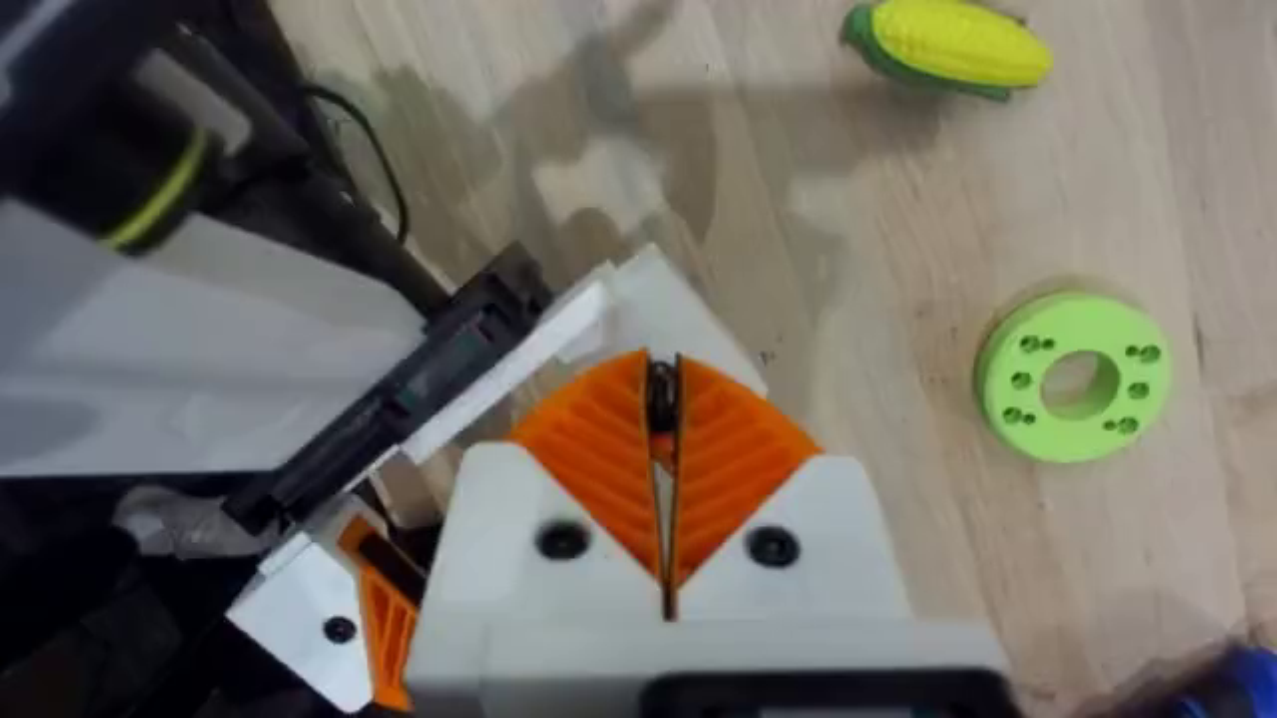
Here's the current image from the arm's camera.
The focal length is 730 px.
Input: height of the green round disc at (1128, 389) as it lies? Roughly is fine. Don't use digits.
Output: Two centimetres
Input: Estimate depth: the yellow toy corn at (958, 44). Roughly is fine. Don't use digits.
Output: Thirty-one centimetres
